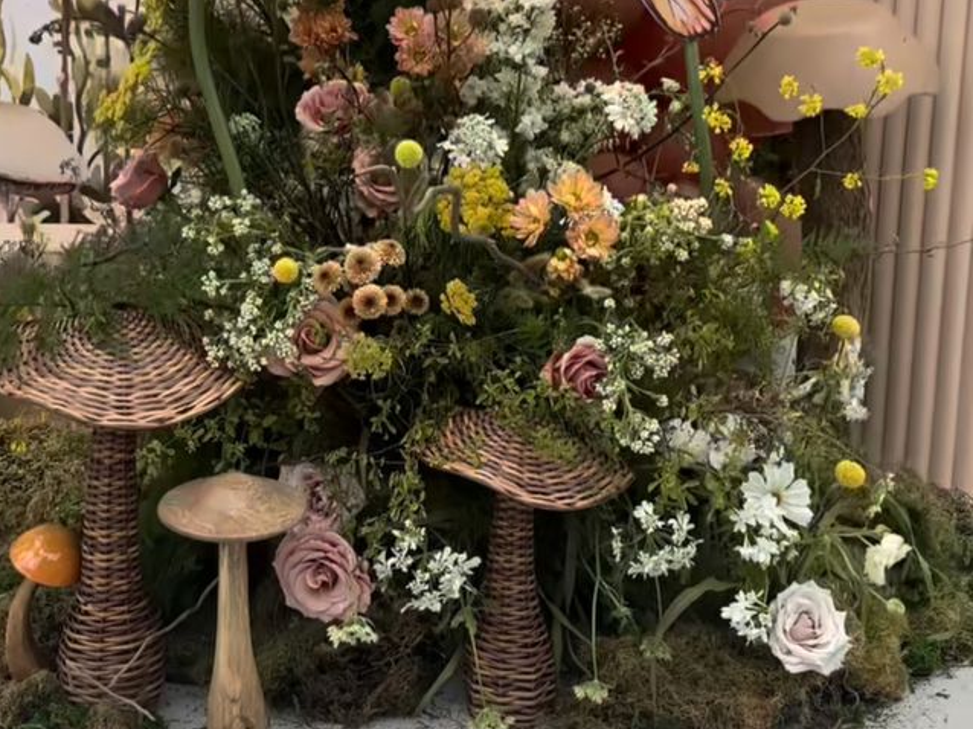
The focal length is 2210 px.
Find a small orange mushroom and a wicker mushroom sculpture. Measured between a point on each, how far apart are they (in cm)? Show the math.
Small orange mushroom: pixel (44, 571), depth ≈ 281.4 cm
Wicker mushroom sculpture: pixel (110, 491), depth ≈ 279.6 cm
Offset across the image ≈ 13.5 cm
Depth offset = 281.4 - 279.6 = 1.8 cm
Straight-line distance = sqrt(offset across the image^2 + depth offset^2) = sqrt(13.5^2 + 1.8^2) = 13.6 cm
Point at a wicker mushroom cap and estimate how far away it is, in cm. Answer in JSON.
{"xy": [121, 377], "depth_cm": 268.4}
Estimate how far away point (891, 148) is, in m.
3.307
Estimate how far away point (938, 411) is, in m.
3.358
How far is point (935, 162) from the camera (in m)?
3.286
